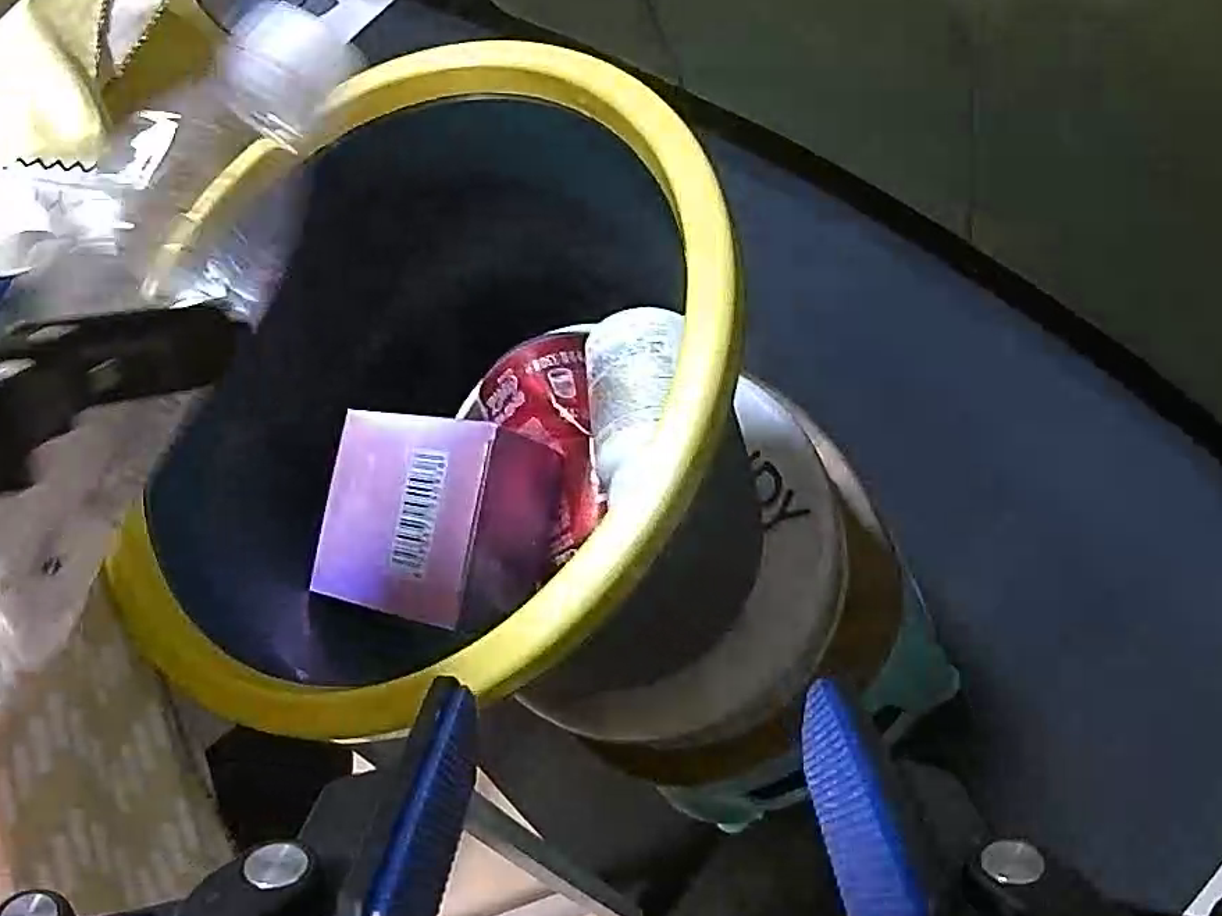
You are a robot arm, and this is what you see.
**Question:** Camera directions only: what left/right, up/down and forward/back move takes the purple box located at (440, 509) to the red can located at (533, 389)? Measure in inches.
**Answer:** Right by 1.2 inches, then up by 2.0 inches, then forward by 1.8 inches.

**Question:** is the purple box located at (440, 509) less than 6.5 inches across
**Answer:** Yep.

